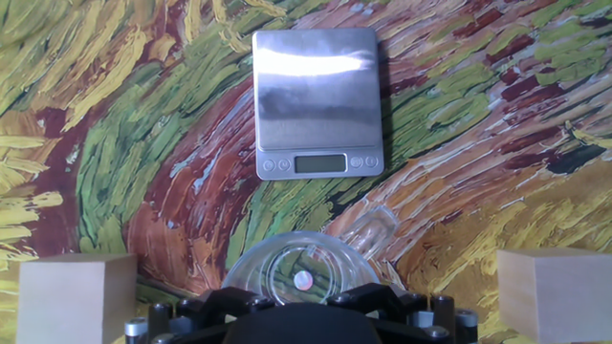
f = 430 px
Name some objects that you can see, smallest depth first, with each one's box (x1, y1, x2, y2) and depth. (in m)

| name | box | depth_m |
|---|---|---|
| wooden block | [16, 254, 137, 344] | 0.295 |
| wooden block | [497, 247, 612, 343] | 0.303 |
| clear glass mug | [223, 205, 398, 305] | 0.351 |
| silver digital scale | [253, 29, 384, 181] | 0.358 |

